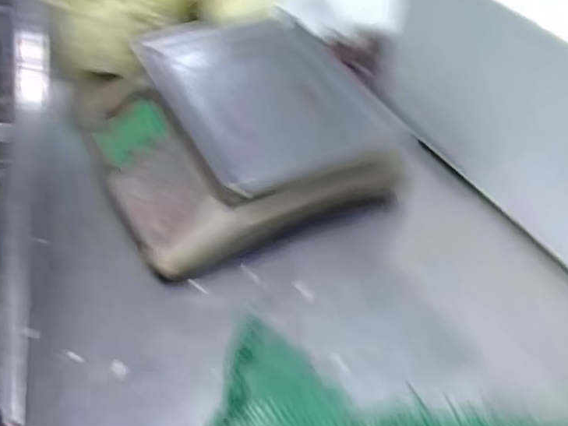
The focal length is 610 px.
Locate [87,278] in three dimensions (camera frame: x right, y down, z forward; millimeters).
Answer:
(-226, 75, 702)

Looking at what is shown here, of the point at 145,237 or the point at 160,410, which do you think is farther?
the point at 145,237

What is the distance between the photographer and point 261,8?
37.21 inches

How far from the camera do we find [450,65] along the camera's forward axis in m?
0.824

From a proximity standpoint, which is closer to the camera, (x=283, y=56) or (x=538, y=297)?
(x=538, y=297)

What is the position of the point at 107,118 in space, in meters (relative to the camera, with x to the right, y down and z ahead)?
(-0.235, -0.126, 0.812)

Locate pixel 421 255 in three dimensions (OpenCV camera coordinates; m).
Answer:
(0.177, 0.055, 0.791)

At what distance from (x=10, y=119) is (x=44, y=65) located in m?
0.904

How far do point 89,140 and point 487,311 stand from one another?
0.565 m

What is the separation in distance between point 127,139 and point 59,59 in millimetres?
256

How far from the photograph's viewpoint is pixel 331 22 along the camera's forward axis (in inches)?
45.07

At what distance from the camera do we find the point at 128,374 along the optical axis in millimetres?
620

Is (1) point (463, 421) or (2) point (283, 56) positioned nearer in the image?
(1) point (463, 421)

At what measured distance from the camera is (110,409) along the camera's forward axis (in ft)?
1.928

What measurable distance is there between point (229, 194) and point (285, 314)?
151 millimetres

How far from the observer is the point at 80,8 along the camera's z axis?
93.9 cm

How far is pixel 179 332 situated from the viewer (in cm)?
65.7

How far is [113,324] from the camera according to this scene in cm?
66.0

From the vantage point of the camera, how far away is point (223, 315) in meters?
0.682

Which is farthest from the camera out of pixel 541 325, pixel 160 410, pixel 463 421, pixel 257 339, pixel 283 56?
pixel 283 56

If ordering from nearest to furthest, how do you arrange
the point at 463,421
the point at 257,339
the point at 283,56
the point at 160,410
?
the point at 463,421, the point at 160,410, the point at 257,339, the point at 283,56

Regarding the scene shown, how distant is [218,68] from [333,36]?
0.924ft

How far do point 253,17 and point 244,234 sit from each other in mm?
415
